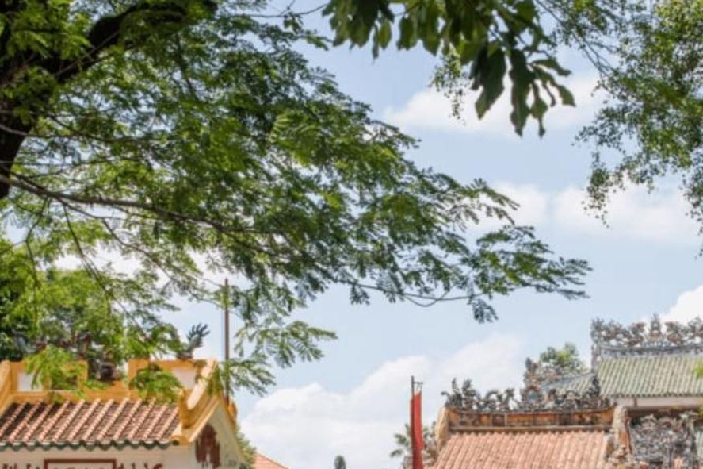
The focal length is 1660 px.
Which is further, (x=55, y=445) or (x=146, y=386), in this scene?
(x=55, y=445)

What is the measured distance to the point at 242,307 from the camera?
997cm

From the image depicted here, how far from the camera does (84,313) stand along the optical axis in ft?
39.7

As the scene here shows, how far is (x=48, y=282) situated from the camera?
1238cm

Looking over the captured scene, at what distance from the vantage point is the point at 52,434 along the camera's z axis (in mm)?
17808

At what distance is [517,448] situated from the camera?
27575mm

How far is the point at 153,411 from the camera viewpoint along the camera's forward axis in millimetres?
18126

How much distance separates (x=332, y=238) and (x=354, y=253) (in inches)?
5.9

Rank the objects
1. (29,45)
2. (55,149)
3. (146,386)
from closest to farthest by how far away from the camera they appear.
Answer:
(29,45), (55,149), (146,386)

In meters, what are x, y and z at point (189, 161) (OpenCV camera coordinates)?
(-0.85, -0.38, 8.75)

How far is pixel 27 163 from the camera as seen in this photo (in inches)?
403

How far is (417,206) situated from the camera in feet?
29.9

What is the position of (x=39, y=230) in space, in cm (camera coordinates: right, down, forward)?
(-233, -3, 1240)

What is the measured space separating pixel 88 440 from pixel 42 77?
32.1 ft

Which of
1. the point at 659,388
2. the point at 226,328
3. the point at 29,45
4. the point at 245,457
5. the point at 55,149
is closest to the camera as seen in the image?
the point at 29,45

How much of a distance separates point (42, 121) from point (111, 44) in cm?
62

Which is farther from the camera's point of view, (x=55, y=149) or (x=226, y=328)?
(x=226, y=328)

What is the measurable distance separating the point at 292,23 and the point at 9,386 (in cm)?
1034

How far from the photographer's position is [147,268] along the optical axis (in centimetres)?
1155

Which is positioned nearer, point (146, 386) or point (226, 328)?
point (146, 386)

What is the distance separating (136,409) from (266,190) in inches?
382

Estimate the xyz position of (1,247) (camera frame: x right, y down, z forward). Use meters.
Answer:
(-2.77, 0.10, 13.11)

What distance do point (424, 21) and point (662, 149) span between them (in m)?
6.06
